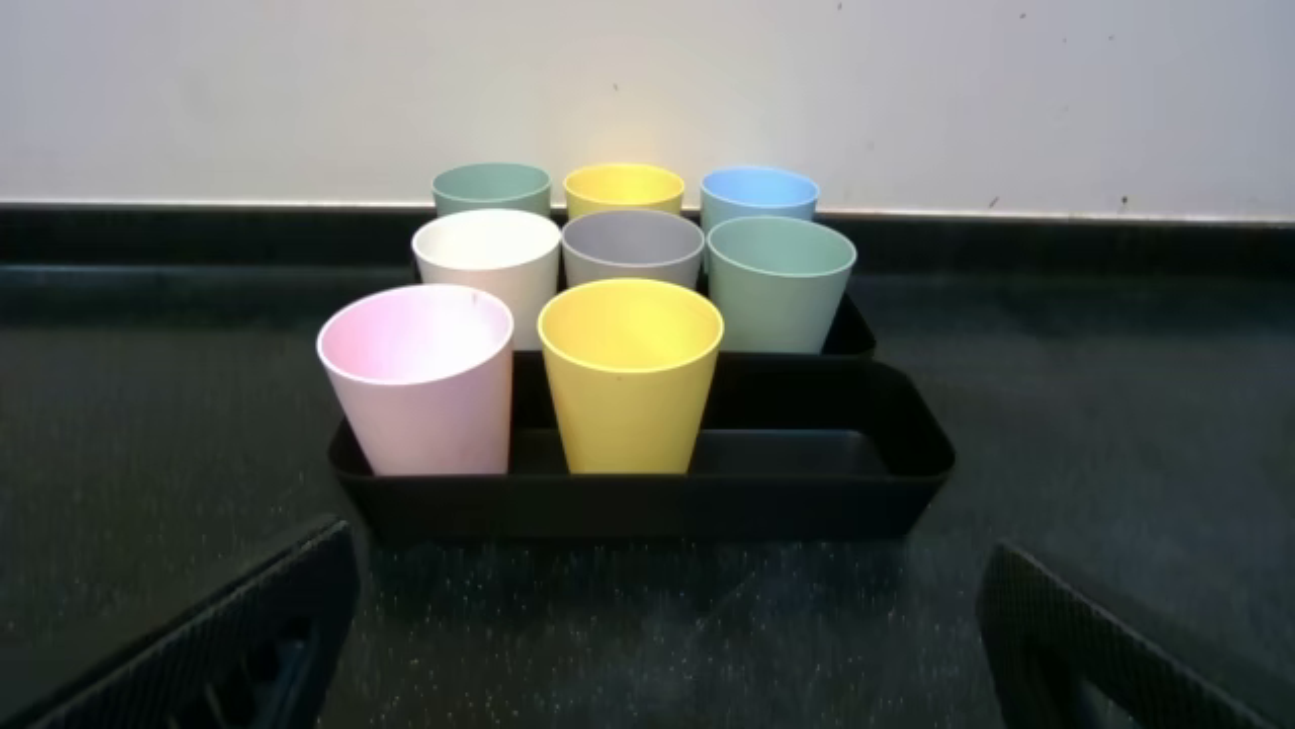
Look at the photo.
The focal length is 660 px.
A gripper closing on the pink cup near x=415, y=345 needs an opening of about 68 mm.
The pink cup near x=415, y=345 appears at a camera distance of 297 mm.
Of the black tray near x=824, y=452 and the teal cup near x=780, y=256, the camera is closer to the black tray.
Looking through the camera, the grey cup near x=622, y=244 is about 387 mm away.
